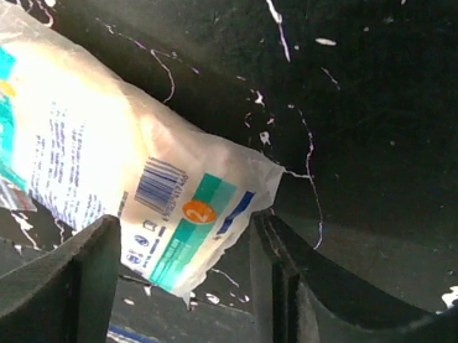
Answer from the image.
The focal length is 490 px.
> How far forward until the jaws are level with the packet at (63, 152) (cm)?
1.6
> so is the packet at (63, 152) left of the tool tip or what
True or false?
true
